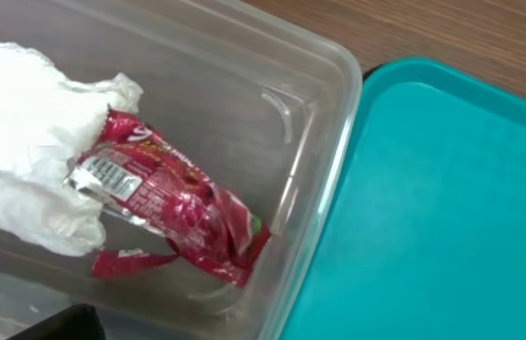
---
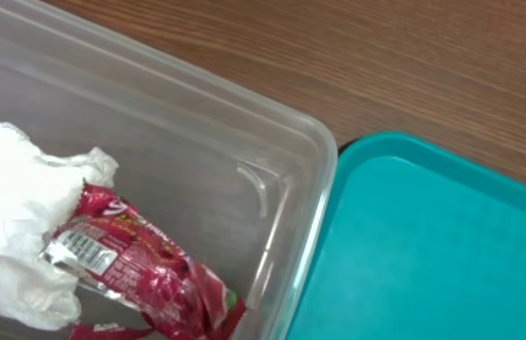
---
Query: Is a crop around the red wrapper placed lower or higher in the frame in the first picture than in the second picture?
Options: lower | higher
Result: higher
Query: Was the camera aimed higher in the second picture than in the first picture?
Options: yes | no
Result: yes
